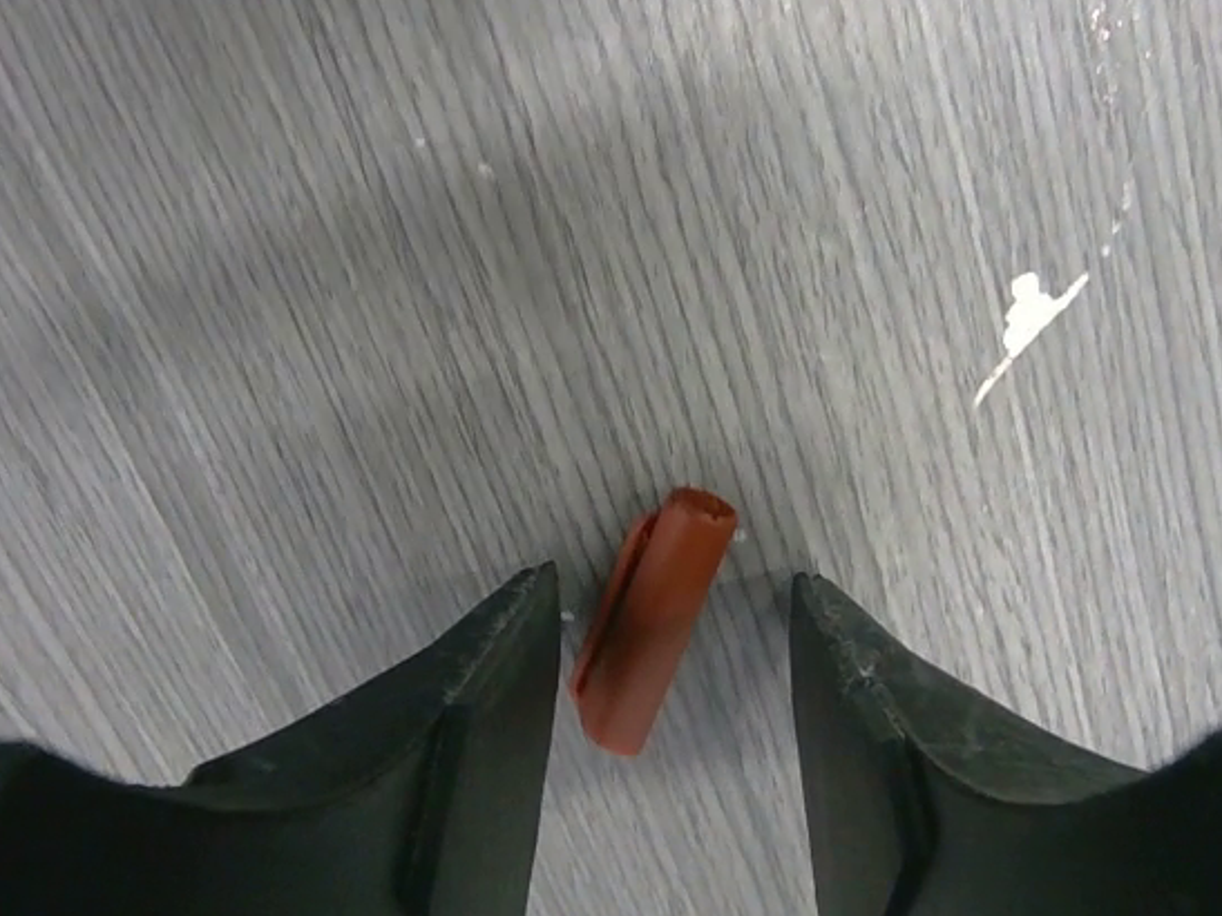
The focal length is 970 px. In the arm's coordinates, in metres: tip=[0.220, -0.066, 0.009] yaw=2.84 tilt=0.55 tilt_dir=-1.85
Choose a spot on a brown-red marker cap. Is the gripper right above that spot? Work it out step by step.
Brown-red marker cap: at (673, 548)
Where the gripper would land: (673, 590)
Gap right in the picture ≈ 0.000 m
Gap up in the picture ≈ 0.009 m
Picture right, in the arm's axes = (cos(yaw), sin(yaw)) = (cos(2.84), sin(2.84)) = (-0.955, 0.297)
Picture up, in the arm's axes = (-sin(yaw), cos(yaw)) = (-0.297, -0.955)
Move = gap right × picture right + gap up × picture up = 0.000 × (-0.955, 0.297) + 0.009 × (-0.297, -0.955) = (-0.003, -0.009) m
Goal = tip + move = (0.220, -0.066) + (-0.003, -0.009) = (0.217, -0.075) m
Distance to move = √((-0.003)² + (-0.009)²) = 0.009 m
Lined up (within 0.02 m)? 0.009 < 0.02, so yes
